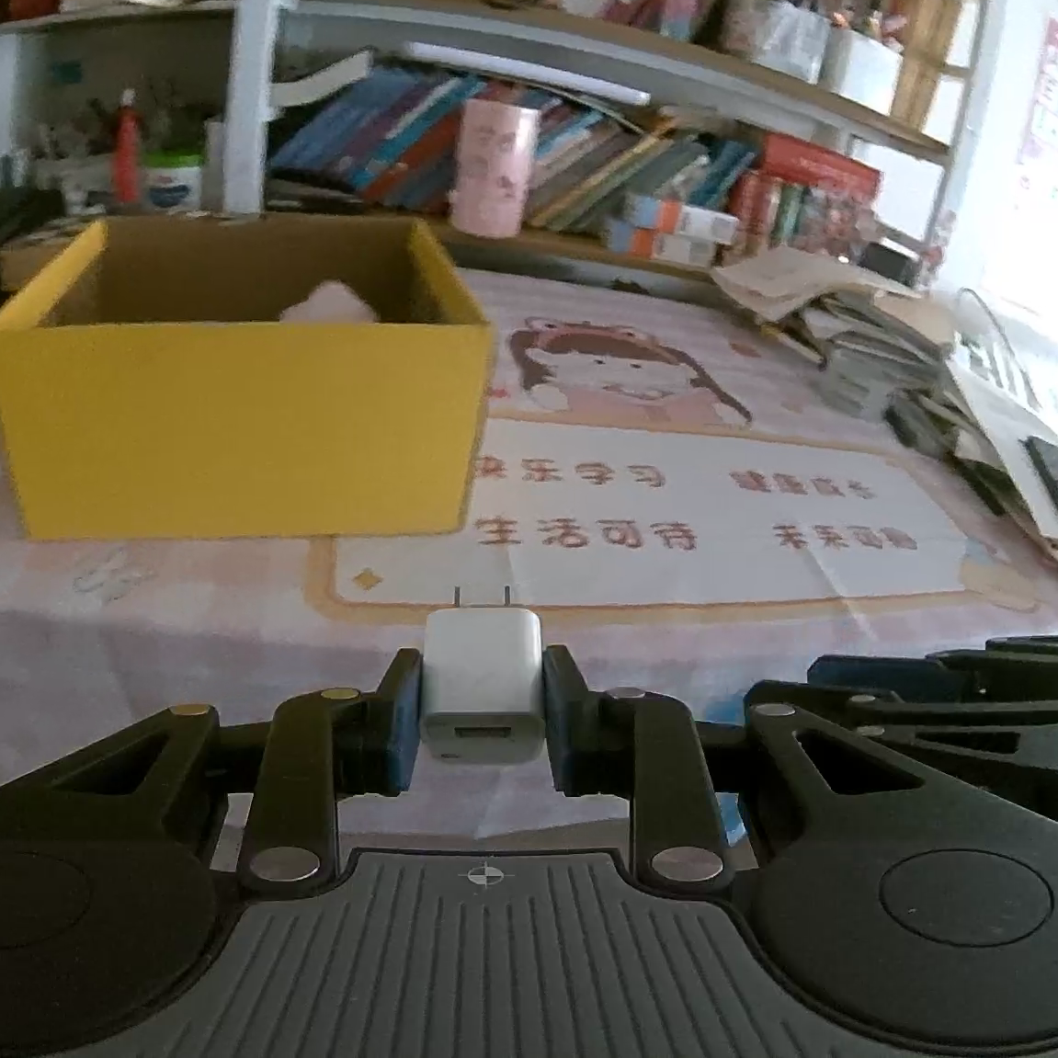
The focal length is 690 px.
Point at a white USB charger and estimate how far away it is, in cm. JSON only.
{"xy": [483, 684], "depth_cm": 12.5}
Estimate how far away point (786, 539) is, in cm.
42.5
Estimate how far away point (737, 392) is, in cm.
61.9
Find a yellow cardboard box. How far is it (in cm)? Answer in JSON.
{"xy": [238, 425], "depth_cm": 29.9}
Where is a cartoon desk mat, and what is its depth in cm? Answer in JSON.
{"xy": [670, 489], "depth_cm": 45.0}
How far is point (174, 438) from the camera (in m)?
0.294
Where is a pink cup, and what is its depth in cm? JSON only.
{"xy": [493, 167], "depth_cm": 73.6}
